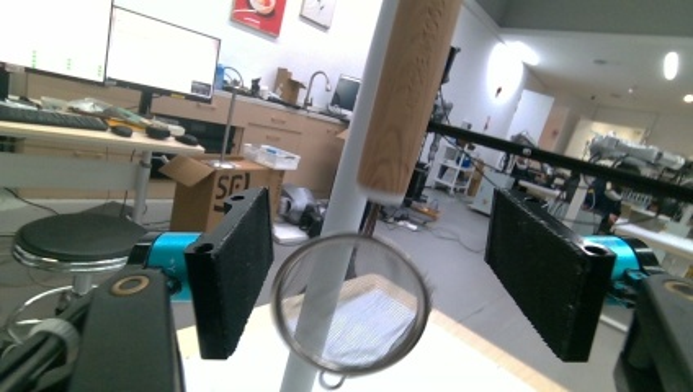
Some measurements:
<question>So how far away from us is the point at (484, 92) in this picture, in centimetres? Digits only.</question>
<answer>543</answer>
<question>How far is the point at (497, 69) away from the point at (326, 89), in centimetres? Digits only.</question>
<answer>321</answer>
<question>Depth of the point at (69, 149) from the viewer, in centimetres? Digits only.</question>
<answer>158</answer>
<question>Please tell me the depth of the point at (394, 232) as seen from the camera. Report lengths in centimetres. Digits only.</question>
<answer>317</answer>
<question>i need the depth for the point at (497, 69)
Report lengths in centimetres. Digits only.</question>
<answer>545</answer>
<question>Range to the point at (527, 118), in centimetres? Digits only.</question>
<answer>533</answer>
